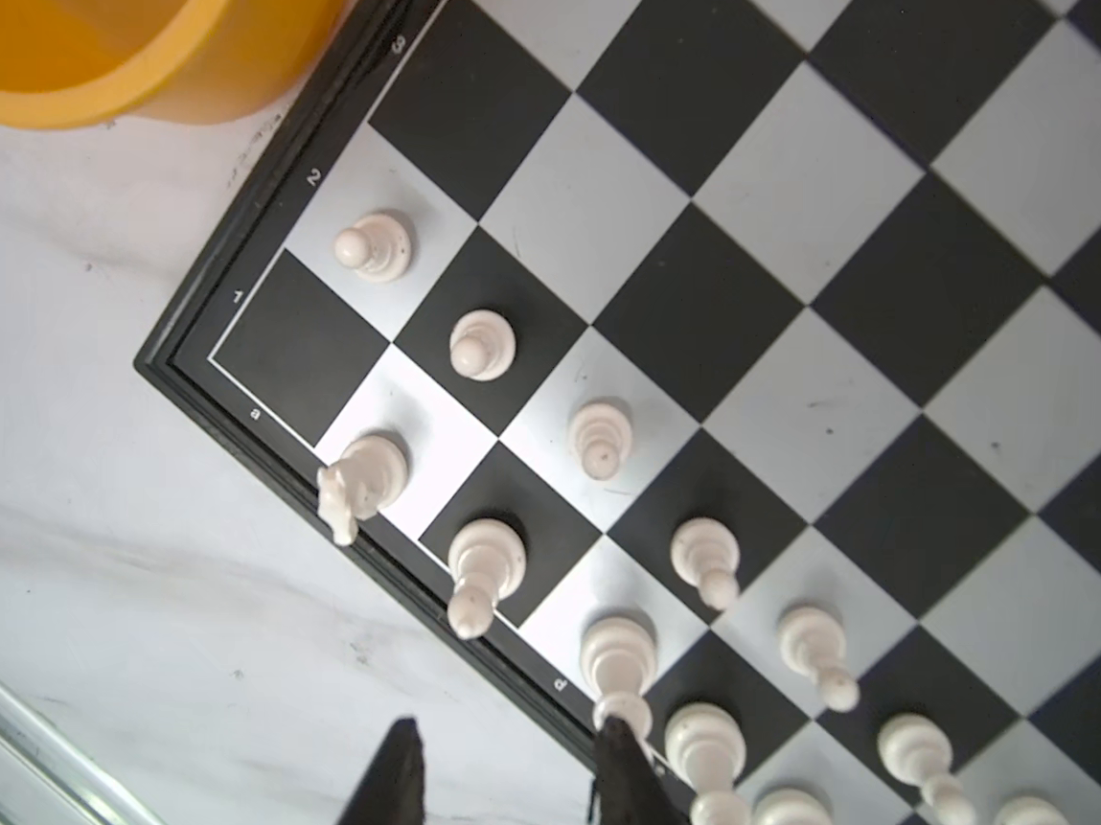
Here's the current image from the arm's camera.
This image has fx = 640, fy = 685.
Operator: If the image were rotated by four quarter turns, would the white knight sit on the right or left?
Robot: left
Operator: Bucketing x into two bins where bin 0 is the left half, which does the white knight fall in, column 0 or column 1?
Robot: column 0
